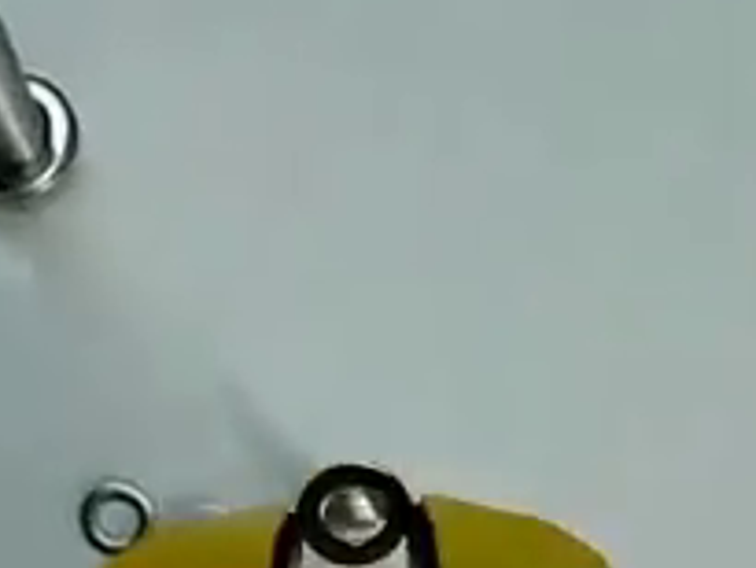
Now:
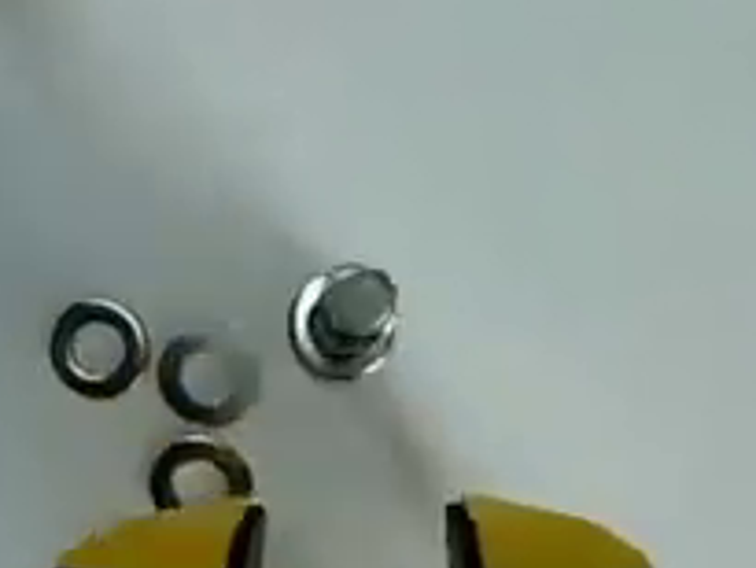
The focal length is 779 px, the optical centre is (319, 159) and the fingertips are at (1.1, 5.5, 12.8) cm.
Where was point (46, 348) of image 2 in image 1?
[75, 518]
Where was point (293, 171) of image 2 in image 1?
[276, 386]
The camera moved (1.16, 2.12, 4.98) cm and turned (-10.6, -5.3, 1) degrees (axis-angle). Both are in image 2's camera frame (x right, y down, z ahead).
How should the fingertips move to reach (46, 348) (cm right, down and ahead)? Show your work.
In image 1: (75, 518)
Lens distortion: too large to triangulate
Estimated depth: about 14.7 cm
Right of the camera: about -5.5 cm
Down from the camera: about 3.8 cm
Offset = (right, down, depth) - fingertips = (-5.5, 3.8, 14.7) - (1.1, 5.5, 12.8) = (-6.6, -1.7, 1.9) cm
Would closing now pinch that exact spot? no
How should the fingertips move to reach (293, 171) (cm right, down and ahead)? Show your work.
In image 1: (276, 386)
Lens distortion: too large to triangulate
Estimated depth: about 15.7 cm
Right of the camera = (x - centre x) * depth / focal length = (293 - 319) * 15.7 / 779 = -0.5 cm
Down from the camera = (y - centre y) * depth / focal length = (171 - 159) * 15.7 / 779 = 0.2 cm
Offset = (right, down, depth) - fingertips = (-0.5, 0.2, 15.7) - (1.1, 5.5, 12.8) = (-1.6, -5.3, 2.9) cm
Would closing now pinch that exact spot? no
